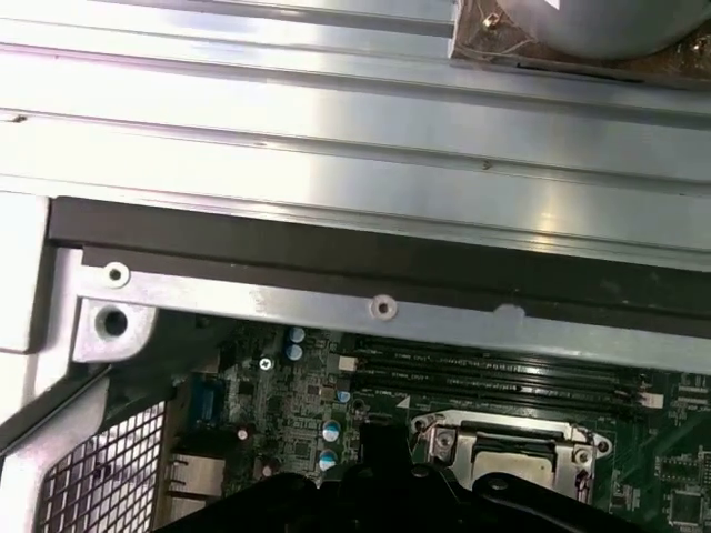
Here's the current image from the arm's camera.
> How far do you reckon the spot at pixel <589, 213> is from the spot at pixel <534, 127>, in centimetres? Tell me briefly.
6.0 centimetres or so.
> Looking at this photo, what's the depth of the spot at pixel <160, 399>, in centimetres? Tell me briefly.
The spot at pixel <160, 399> sits about 18.3 centimetres away.
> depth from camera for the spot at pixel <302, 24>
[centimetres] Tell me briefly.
Close to 26.1 centimetres.
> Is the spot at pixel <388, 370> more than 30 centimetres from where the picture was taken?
nope
